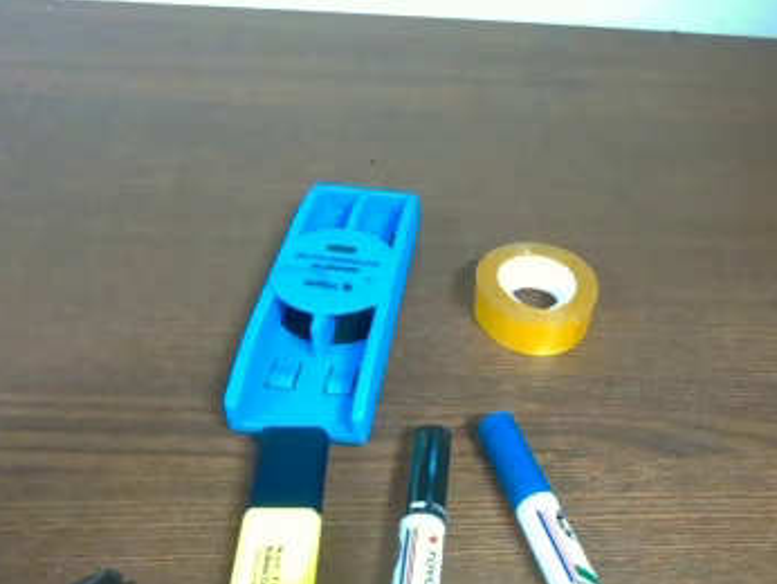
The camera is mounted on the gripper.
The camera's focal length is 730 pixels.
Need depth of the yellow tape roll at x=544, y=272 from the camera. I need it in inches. About 13.2 in
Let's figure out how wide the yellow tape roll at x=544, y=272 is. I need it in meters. About 0.052 m
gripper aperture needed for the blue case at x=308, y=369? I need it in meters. About 0.055 m
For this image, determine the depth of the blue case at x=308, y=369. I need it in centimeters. About 28.8 cm
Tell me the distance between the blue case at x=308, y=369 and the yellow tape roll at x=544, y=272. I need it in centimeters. About 11.6 cm
